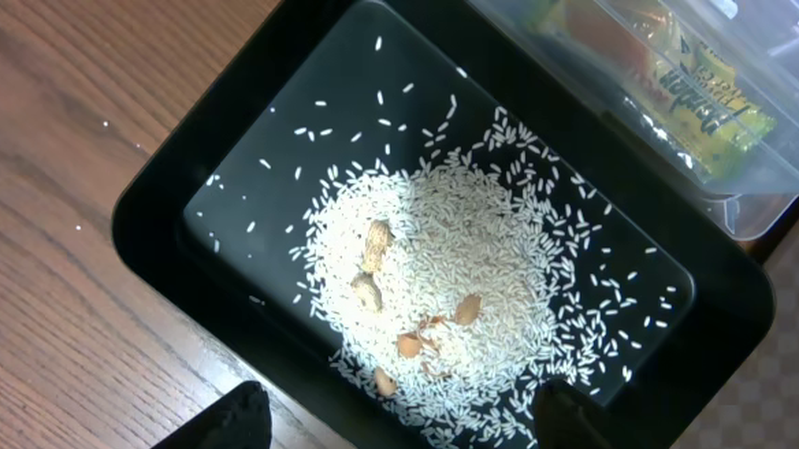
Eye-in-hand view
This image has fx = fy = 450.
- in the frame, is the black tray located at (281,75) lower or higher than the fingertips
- higher
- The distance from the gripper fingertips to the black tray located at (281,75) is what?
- about 18.8 centimetres
